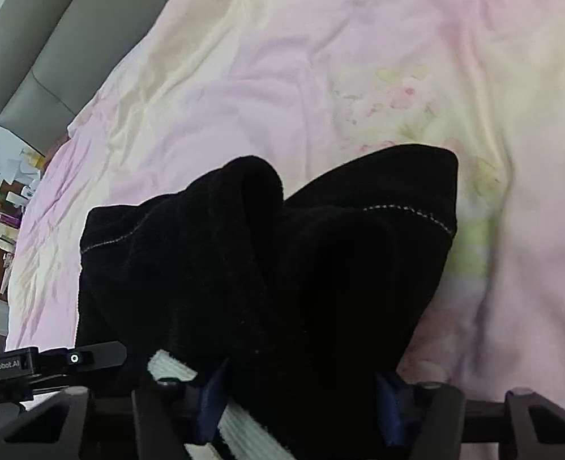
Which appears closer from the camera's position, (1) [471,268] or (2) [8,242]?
(1) [471,268]

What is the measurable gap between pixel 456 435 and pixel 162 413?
5.9 centimetres

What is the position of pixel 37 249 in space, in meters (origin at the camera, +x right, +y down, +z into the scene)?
(-0.648, 0.039, 0.987)

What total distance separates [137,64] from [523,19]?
60.7 cm

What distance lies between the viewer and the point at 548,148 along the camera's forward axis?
18.6 cm

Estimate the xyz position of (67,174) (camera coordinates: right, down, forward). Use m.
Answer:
(-0.554, -0.151, 0.992)

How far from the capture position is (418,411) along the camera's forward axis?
0.086m

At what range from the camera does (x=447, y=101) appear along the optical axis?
0.237m

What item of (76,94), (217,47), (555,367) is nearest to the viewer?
(555,367)

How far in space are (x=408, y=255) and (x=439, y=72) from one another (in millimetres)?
158

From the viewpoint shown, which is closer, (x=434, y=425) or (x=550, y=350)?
(x=434, y=425)

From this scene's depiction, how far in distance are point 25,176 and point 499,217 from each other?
6.614ft

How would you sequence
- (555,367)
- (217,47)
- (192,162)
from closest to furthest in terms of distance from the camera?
1. (555,367)
2. (192,162)
3. (217,47)

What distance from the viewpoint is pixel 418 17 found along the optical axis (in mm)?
275

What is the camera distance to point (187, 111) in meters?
0.538

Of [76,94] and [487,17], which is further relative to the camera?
[76,94]

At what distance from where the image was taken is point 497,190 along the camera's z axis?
0.650 feet

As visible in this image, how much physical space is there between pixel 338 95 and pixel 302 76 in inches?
2.87

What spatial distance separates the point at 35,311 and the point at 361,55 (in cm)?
83.9

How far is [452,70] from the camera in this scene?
24.2 centimetres

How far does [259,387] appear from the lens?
125 mm

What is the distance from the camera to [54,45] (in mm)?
1164

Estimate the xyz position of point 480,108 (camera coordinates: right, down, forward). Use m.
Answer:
(0.114, -0.073, 0.222)
